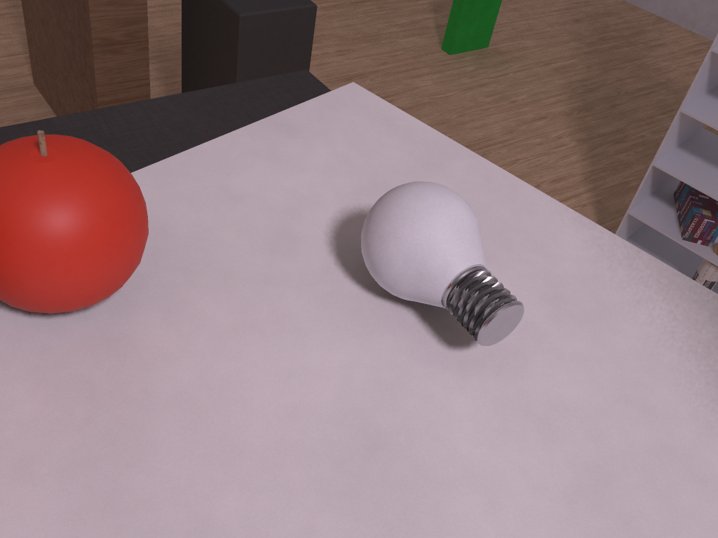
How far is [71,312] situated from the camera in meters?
0.319

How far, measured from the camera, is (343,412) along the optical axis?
0.303 m

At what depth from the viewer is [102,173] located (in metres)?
0.290

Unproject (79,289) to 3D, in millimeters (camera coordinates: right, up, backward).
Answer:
(-109, -8, -288)

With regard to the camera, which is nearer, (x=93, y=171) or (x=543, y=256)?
(x=93, y=171)

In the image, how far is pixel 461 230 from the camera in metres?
0.324

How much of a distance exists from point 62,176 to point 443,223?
0.510 feet

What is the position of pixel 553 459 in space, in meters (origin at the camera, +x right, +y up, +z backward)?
(0.080, -0.078, -0.302)

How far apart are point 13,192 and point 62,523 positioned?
120 millimetres

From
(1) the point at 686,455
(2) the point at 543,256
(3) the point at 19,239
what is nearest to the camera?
(3) the point at 19,239

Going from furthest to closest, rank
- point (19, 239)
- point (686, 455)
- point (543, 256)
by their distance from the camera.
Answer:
point (543, 256) → point (686, 455) → point (19, 239)

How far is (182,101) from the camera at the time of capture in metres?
0.460

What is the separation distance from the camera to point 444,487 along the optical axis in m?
0.285

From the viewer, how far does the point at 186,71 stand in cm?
175.7

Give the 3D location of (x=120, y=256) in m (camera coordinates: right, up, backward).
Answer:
(-0.095, 0.005, -0.294)

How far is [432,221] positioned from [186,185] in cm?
14.8

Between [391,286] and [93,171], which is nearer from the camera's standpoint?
[93,171]

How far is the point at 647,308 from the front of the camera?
1.254 feet

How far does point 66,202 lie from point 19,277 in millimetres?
33

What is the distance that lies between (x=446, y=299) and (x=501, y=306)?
0.088 feet

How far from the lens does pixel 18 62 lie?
2.198m

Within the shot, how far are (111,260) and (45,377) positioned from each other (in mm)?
54
